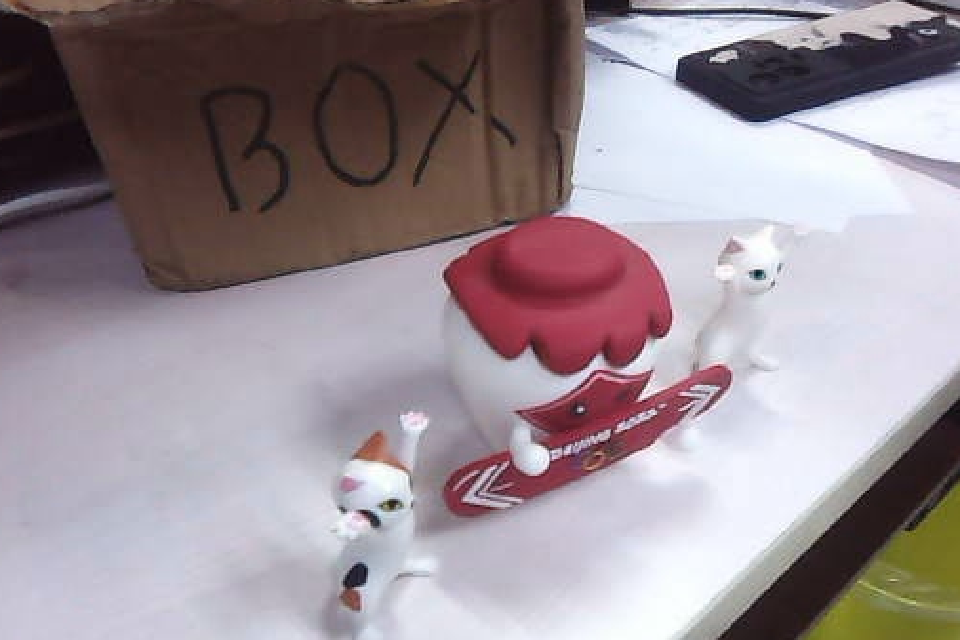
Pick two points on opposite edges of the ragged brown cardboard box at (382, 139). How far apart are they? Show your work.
Physical span ≈ 19.1 cm
Endpoints: (94, 139), (574, 139)
Apparent span = 574 − 94 = 480 px
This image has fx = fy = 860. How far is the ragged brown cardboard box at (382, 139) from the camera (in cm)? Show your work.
Depth = focal length × physical span / apparent span = 860 × 19.1 / 480 = 34.2 cm
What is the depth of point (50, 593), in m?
0.245
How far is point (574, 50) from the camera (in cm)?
34.6
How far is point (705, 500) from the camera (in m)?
0.264
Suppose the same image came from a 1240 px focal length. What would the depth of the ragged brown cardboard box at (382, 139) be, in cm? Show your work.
Depth = focal length × physical span / apparent span = 1240 × 19.1 / 480 = 49.3 cm
